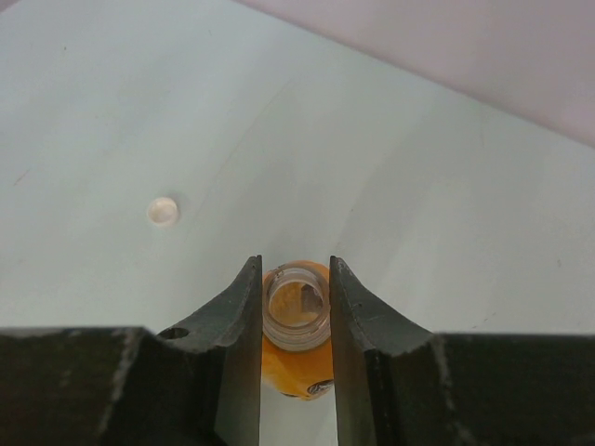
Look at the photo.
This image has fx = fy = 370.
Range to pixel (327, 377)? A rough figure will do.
I'd estimate 7 inches.
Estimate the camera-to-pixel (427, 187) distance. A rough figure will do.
Around 17 inches.
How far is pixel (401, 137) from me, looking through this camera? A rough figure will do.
The camera is 18 inches from pixel (401, 137).
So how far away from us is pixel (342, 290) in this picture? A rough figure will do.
I'd say 4 inches.
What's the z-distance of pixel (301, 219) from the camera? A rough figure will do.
That's 16 inches.
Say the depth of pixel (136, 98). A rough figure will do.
Approximately 18 inches.
